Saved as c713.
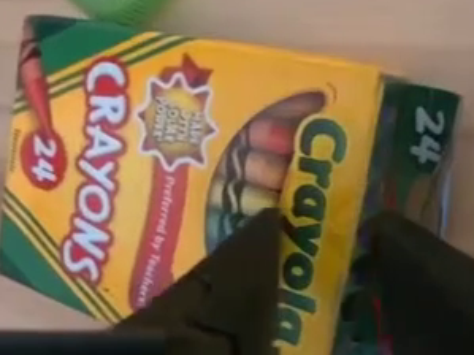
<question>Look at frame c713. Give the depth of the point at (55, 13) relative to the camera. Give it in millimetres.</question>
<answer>About 166 millimetres from the camera.</answer>
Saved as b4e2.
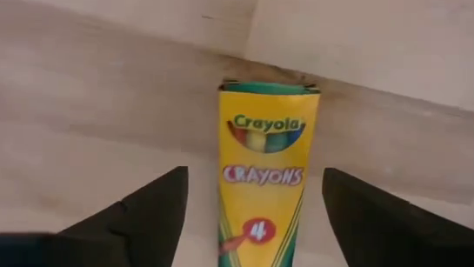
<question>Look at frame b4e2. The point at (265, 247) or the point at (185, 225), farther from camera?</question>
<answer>The point at (185, 225) is the farther one.</answer>
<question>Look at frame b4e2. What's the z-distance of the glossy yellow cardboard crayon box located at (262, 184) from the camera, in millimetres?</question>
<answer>103 millimetres or so.</answer>
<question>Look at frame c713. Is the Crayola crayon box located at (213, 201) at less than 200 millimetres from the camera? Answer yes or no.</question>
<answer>yes</answer>
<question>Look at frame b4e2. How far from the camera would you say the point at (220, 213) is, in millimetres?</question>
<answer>About 108 millimetres.</answer>
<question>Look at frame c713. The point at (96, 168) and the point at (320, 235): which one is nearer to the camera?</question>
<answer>That would be the point at (320, 235).</answer>
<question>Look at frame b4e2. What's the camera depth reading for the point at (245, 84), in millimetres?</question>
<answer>96 millimetres.</answer>
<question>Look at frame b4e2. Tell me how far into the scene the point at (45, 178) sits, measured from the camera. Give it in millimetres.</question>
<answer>I'd estimate 134 millimetres.</answer>
